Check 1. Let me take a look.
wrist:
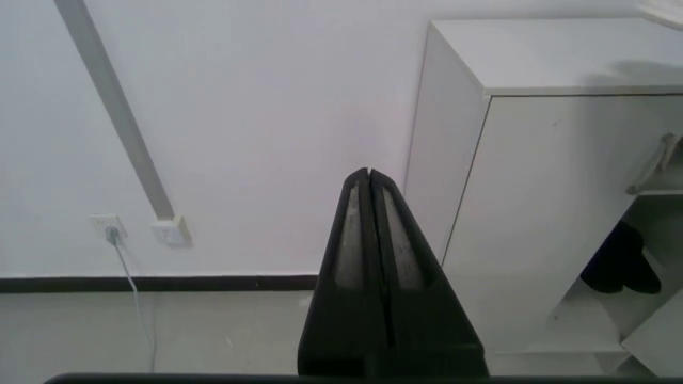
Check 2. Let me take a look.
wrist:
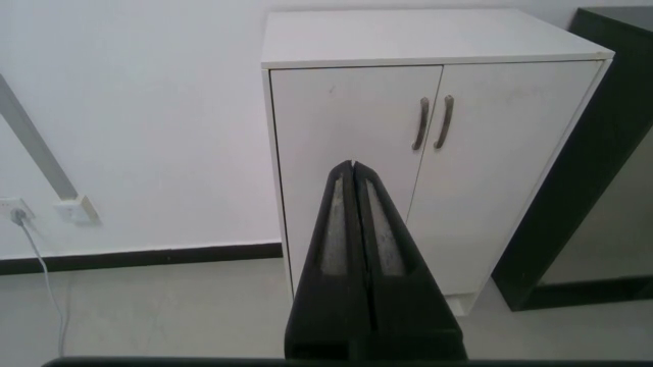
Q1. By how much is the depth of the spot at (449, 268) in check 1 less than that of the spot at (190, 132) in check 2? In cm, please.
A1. 25.4 cm

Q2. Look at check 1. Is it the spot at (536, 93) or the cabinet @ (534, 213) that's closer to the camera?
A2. the spot at (536, 93)

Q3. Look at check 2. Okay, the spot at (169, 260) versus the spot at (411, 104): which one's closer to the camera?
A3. the spot at (411, 104)

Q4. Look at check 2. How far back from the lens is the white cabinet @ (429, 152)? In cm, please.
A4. 55.1 cm

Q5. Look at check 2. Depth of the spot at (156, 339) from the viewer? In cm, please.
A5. 91.0 cm

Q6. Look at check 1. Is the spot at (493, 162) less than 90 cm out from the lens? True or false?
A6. true

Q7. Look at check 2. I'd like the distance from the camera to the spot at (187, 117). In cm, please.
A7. 75.8 cm

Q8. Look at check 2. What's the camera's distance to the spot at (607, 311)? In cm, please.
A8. 100.0 cm

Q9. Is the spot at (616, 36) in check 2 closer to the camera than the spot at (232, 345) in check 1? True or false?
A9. true

